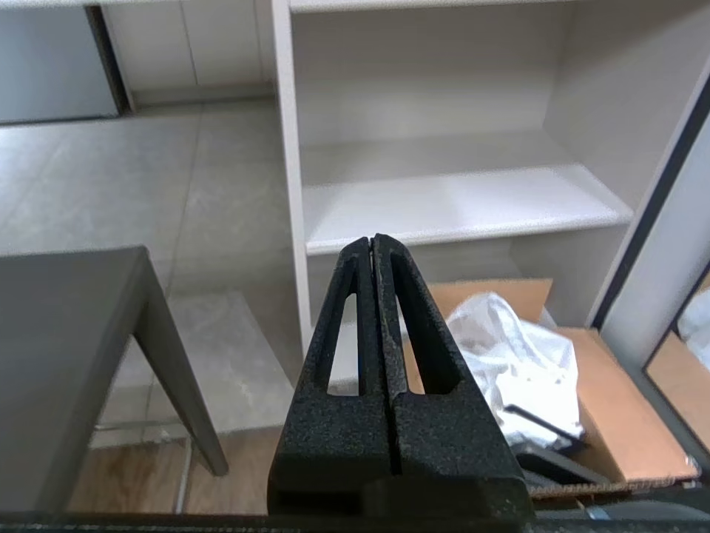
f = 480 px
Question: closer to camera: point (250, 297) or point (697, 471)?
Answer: point (697, 471)

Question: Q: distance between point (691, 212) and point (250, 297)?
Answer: approx. 38.5 inches

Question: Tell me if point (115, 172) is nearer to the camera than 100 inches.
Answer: yes

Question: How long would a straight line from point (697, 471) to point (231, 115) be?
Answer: approx. 81.9 inches

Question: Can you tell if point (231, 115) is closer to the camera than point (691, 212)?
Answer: no

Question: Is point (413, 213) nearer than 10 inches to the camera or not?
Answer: no

